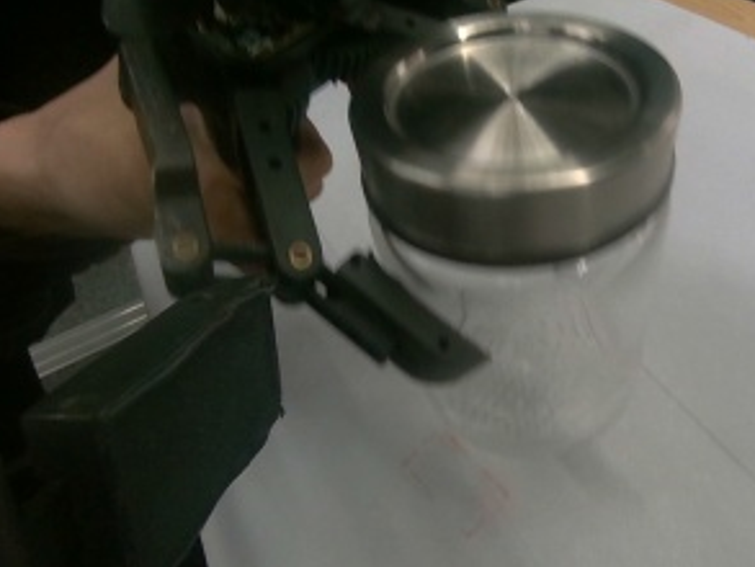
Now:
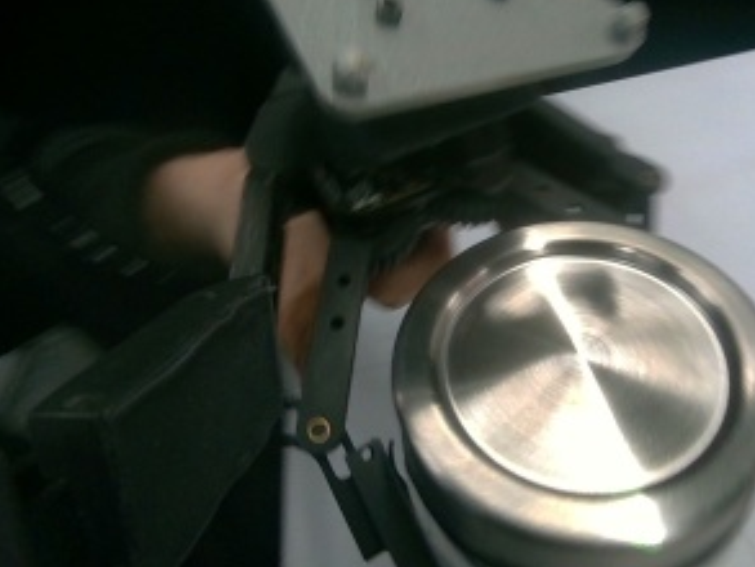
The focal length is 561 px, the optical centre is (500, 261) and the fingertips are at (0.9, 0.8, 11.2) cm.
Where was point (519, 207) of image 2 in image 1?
[394, 41]
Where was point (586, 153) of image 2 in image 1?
out of view
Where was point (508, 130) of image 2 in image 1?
out of view
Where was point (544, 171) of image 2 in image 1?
[403, 8]
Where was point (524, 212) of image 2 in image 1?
[401, 43]
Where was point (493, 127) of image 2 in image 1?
out of view
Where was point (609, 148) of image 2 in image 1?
out of view
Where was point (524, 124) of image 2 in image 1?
out of view
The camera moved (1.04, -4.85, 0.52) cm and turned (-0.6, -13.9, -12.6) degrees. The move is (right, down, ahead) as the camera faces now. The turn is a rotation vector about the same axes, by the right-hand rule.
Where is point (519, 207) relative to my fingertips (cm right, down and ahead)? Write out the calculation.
Match in image 1: (394, 41)
Lens distortion: small
With the camera's turn undone = (394, 41) rotated by (0.6, 13.9, 12.6) degrees = (581, 33)
Parallax in y = 33 - 207 = -174 px
Pixels from centre = 33 - 261 = -228 px
Depth = (focal length * move down - pixels from centre * move ahead) / parallax = (561 * (-4.85) - (-228) * 0.52) / (-174) = (-2720.85 - (-118.56)) / (-174) = -2602.29 / (-174) = 15.0 cm
Right of the camera = (x - centre x) * depth / focal length = (519 - 500) * 15.0 / 561 = 0.5 cm
Down from the camera = (y - centre y) * depth / focal length = (207 - 261) * 15.0 / 561 = -1.4 cm
From the fingertips = (right, down, depth) - fingertips = (0.5, -1.4, 15.0) - (0.9, 0.8, 11.2) = (-0.4, -2.2, 3.8) cm
Would closing now pinch that exact spot? no
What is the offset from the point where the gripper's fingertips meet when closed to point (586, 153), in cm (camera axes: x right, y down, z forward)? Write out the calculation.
Match in image 1: out of view, so can't triangulate
Depth by eye ~ 15.4 cm
Right of the camera = (x - centre x) * depth / focal length = (586 - 500) * 15.4 / 561 = 2.4 cm
Down from the camera = (y - centre y) * depth / focal length = (153 - 261) * 15.4 / 561 = -3.0 cm
From the fingertips = (right, down, depth) - fingertips = (2.4, -3.0, 15.4) - (0.9, 0.8, 11.2) = (1.5, -3.8, 4.2) cm
Would closing now pinch that exact spot? no
